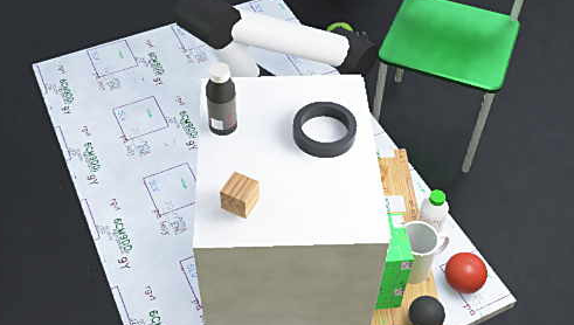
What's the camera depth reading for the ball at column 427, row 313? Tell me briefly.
Roughly 127.4 centimetres from the viewpoint.
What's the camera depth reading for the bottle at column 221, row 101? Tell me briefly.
Roughly 103.7 centimetres from the viewpoint.
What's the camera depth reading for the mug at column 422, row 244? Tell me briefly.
Roughly 139.4 centimetres from the viewpoint.
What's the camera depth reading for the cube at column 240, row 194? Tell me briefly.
Roughly 97.6 centimetres from the viewpoint.
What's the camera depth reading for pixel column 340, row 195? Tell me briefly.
Roughly 102.8 centimetres from the viewpoint.
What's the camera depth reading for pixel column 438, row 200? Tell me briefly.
Roughly 137.1 centimetres from the viewpoint.
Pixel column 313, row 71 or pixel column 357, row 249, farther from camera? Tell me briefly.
pixel column 313, row 71
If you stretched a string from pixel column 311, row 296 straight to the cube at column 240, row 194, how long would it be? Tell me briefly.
That's roughly 22.2 centimetres.
